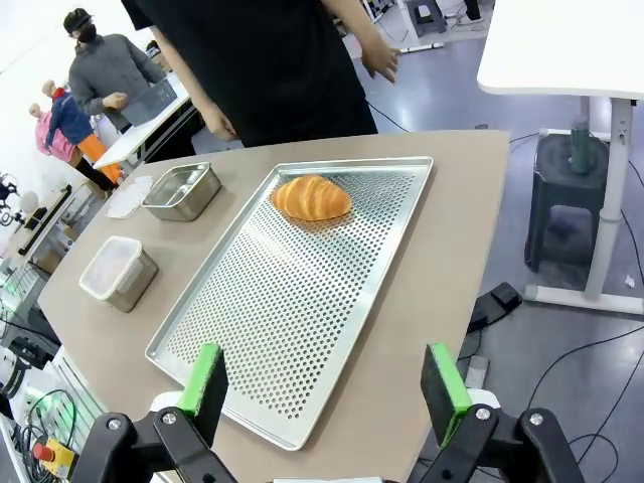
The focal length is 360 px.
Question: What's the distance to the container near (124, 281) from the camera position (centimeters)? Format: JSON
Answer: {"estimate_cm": 56.4}

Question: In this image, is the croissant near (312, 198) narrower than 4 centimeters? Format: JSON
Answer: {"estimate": false}

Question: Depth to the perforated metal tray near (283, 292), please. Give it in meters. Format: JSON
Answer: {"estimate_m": 0.455}

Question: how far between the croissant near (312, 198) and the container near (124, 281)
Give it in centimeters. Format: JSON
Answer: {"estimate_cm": 35.9}

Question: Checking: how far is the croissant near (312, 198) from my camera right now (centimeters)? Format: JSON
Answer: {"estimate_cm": 49.0}

